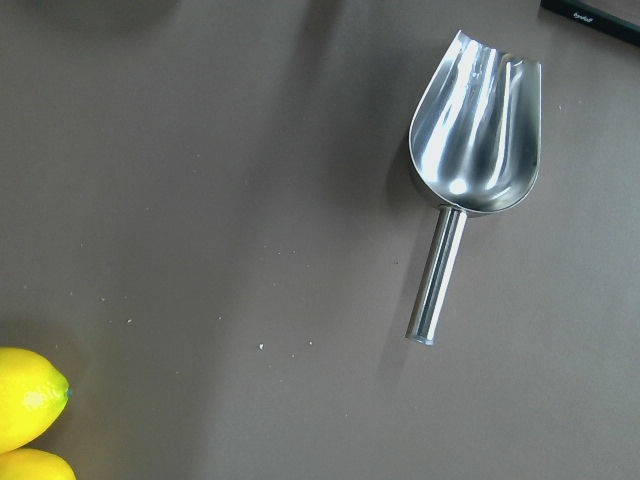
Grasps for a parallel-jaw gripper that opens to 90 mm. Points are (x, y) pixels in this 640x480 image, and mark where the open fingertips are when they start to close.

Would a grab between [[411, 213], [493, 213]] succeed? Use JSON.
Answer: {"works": false, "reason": "blocked"}

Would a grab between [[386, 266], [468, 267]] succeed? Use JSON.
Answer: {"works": true}

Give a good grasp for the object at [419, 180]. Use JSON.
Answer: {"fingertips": [[403, 245], [463, 247]]}

